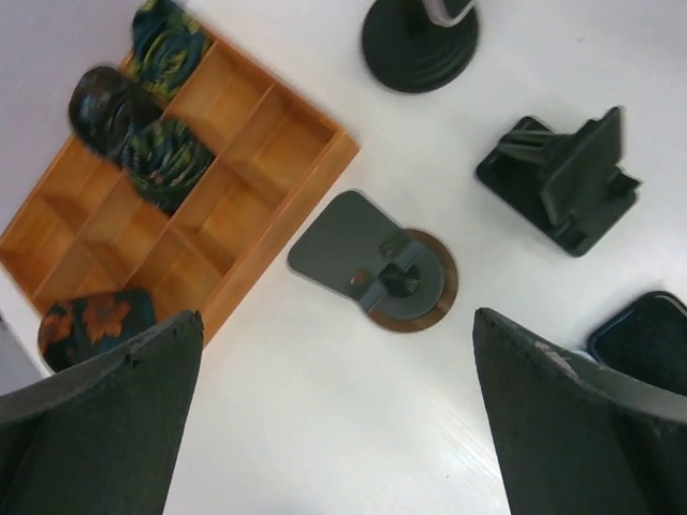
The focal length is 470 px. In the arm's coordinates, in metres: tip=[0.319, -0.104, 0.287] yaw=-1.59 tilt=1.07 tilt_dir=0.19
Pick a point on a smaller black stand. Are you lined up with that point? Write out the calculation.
Smaller black stand: pixel (551, 172)
Spot straight below the gripper: (448, 324)
Offset right in the picture ~ 0.081 m
Offset up in the picture ~ 0.094 m
Picture right, in the arm's axes = (cos(yaw), sin(yaw)) = (cos(-1.59), sin(-1.59)) = (-0.019, -1.000)
Picture up, in the arm's axes = (-sin(yaw), cos(yaw)) = (1.000, -0.019)
Move = offset right * picture right + offset up * picture up = 0.081 * (-0.019, -1.000) + 0.094 * (1.000, -0.019) = (0.092, -0.083) m
Target = tip + move = (0.319, -0.104) + (0.092, -0.083) = (0.411, -0.187) m
Distance to move = sqrt(0.092**2 + (-0.083)**2) = 0.124 m
Lined up (within 0.02 m)? 0.124 >= 0.02, so no
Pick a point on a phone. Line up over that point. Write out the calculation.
Phone: pixel (655, 343)
Spot straight below the gripper: (448, 324)
Offset right in the picture ~ 0.152 m
Offset up in the picture ~ -0.016 m
Picture right, in the arm's axes = (cos(yaw), sin(yaw)) = (cos(-1.59), sin(-1.59)) = (-0.019, -1.000)
Picture up, in the arm's axes = (-sin(yaw), cos(yaw)) = (1.000, -0.019)
Move = offset right * picture right + offset up * picture up = 0.152 * (-0.019, -1.000) + (-0.016) * (1.000, -0.019) = (-0.019, -0.152) m
Target = tip + move = (0.319, -0.104) + (-0.019, -0.152) = (0.300, -0.256) m
Distance to move = sqrt((-0.019)**2 + (-0.152)**2) = 0.153 m
Lined up already (within 0.02 m)? 0.153 >= 0.02, so no
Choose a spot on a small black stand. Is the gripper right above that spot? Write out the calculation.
Small black stand: pixel (419, 53)
Spot straight below the gripper: (448, 324)
Offset right in the picture ~ -0.014 m
Offset up in the picture ~ 0.246 m
Picture right, in the arm's axes = (cos(yaw), sin(yaw)) = (cos(-1.59), sin(-1.59)) = (-0.019, -1.000)
Picture up, in the arm's axes = (-sin(yaw), cos(yaw)) = (1.000, -0.019)
Move = offset right * picture right + offset up * picture up = -0.014 * (-0.019, -1.000) + 0.246 * (1.000, -0.019) = (0.246, 0.009) m
Target = tip + move = (0.319, -0.104) + (0.246, 0.009) = (0.565, -0.095) m
Distance to move = sqrt(0.246**2 + 0.009**2) = 0.246 m
Lined up (within 0.02 m)? 0.246 >= 0.02, so no
